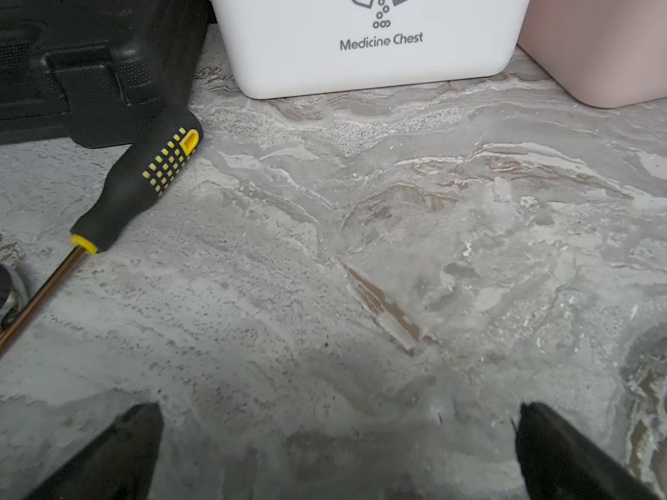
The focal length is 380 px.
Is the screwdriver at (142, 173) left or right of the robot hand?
left
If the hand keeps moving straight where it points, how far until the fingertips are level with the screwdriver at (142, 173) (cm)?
roughly 13.3 cm
